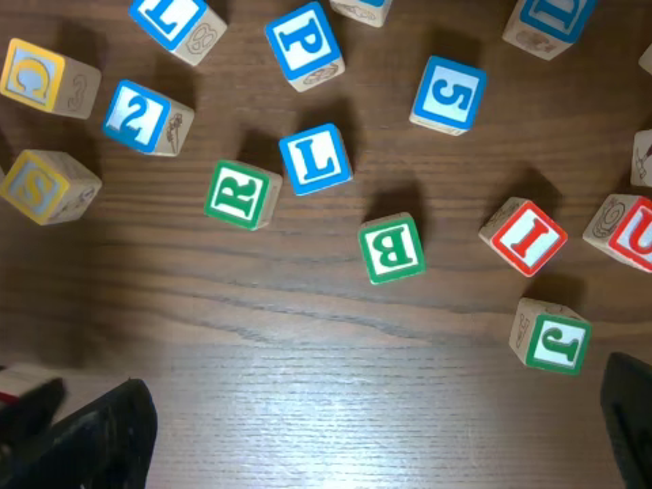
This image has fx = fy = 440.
[request] closest to cam between point (439, 260) and point (101, 454)?
[reply] point (101, 454)
[request] How far does the camera sit from point (406, 451), in centimeters?
[reply] ~27.7 cm
[request] Between point (53, 232) and point (405, 59), what's closest to the camera?
[reply] point (405, 59)
[request] Less than 40 cm between the lens and point (30, 421)?
[reply] yes
[request] Would point (402, 371) be more than 20 cm from the camera in this shot?
[reply] yes
